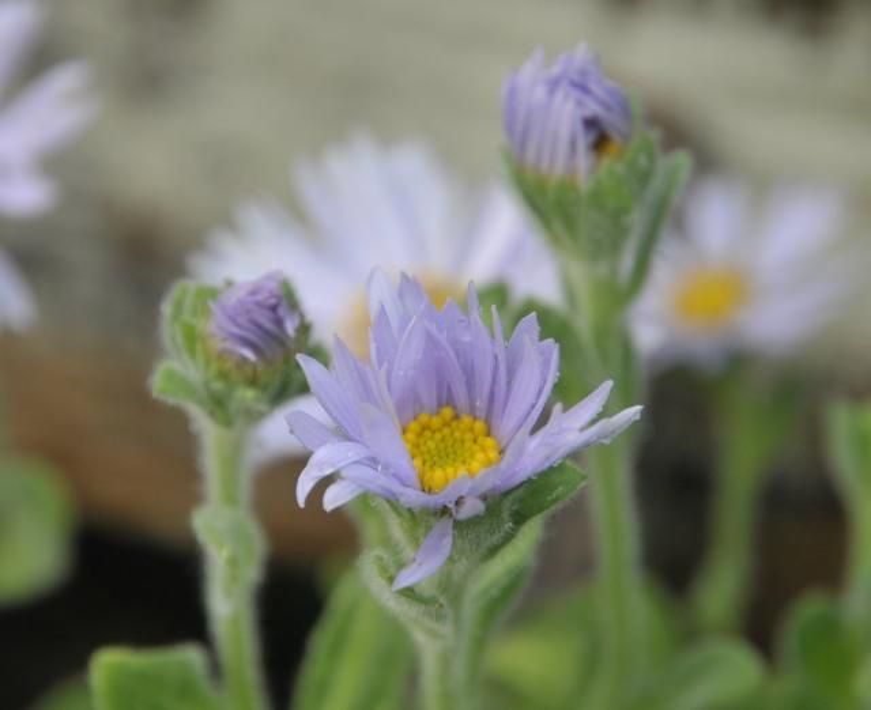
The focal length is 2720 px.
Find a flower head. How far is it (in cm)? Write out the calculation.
Position in the image: (383, 235)
Endpoints: (195, 274), (524, 216)
Span in the image = √((524 - 195)² + (274 - 216)²) = 334 px
True span ≈ 3.5 cm
Distance = focal length · true span / span in the image = 2720 · 3.5 / 334 = 28.5 cm
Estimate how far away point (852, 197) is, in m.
0.34
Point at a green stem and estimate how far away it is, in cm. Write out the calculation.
Position in the image: (613, 487)
Endpoints: (576, 259), (621, 703)
Span in the image = √((621 - 576)² + (703 - 259)²) = 446 px
True span ≈ 3.8 cm
Distance = focal length · true span / span in the image = 2720 · 3.8 / 446 = 23.2 cm
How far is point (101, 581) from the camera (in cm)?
32.6
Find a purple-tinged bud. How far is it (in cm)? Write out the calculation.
Position in the image: (564, 114)
Endpoints: (505, 82), (622, 146)
Span in the image = √((622 - 505)² + (146 - 82)²) = 133 px
True span ≈ 1.0 cm
Distance = focal length · true span / span in the image = 2720 · 1.0 / 133 = 20.5 cm
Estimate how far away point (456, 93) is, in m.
0.36
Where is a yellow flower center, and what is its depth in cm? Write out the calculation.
Position in the image: (361, 312)
Endpoints: (340, 335), (456, 283)
Span in the image = √((456 - 340)² + (335 - 283)²) = 127 px
True span ≈ 1.3 cm
Distance = focal length · true span / span in the image = 2720 · 1.3 / 127 = 27.8 cm
